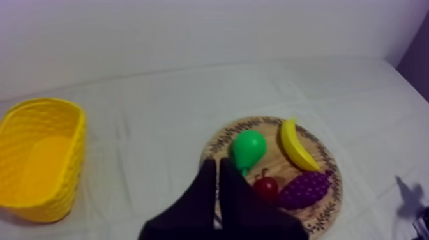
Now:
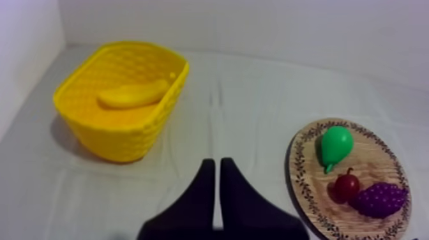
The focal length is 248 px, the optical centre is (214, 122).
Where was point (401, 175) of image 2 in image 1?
[326, 156]
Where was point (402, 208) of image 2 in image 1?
[331, 189]
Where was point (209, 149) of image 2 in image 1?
[124, 186]
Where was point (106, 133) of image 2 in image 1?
[29, 208]
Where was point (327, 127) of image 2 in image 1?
[238, 131]
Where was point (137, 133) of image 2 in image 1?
[53, 201]
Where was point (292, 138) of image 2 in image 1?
[201, 152]
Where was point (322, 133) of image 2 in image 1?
[232, 139]
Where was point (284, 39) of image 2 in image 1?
[179, 48]
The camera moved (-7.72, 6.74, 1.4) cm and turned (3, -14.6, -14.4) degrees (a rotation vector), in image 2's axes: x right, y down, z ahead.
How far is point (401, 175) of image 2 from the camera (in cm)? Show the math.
In image 1: (326, 156)
Lens distortion: too large to triangulate
Depth ≈ 46.1 cm
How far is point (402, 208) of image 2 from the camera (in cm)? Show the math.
In image 1: (331, 189)
Lens distortion: too large to triangulate
Depth ≈ 40.0 cm
